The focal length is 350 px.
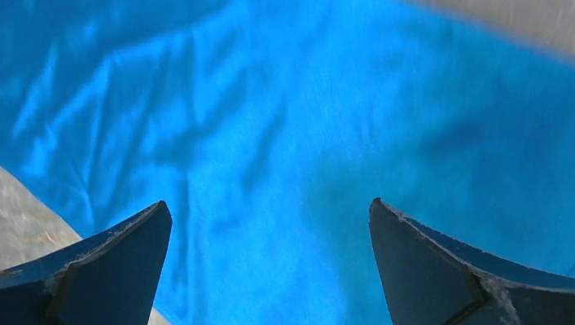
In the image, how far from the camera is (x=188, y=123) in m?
0.227

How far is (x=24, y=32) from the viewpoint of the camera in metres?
0.291

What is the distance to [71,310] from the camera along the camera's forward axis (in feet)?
0.243

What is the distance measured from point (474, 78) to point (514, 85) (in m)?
0.016

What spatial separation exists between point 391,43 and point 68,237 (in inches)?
11.30

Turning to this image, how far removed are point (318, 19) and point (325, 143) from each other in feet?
0.216

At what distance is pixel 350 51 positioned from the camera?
7.18 inches

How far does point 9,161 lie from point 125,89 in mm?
164

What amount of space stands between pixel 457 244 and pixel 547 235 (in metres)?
0.086

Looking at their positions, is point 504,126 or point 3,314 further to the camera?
point 504,126

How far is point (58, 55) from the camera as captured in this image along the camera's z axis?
10.84 inches

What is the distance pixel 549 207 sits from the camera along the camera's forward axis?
153mm

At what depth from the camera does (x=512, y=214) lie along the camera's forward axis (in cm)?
15.8

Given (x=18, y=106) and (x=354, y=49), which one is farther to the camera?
(x=18, y=106)

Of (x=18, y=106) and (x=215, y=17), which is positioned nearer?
(x=215, y=17)

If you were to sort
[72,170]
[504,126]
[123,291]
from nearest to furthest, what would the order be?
1. [123,291]
2. [504,126]
3. [72,170]

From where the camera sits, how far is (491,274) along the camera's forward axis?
2.94 inches

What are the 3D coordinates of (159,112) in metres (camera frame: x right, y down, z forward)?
(-0.087, -0.034, 0.236)

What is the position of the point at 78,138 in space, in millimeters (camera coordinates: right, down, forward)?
(-166, -19, 271)

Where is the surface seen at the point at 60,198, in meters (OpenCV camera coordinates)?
(-0.190, 0.030, 0.285)

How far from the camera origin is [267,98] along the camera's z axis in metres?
0.203

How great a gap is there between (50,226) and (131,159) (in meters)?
0.119

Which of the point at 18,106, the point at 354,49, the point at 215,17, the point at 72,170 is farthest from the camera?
the point at 18,106
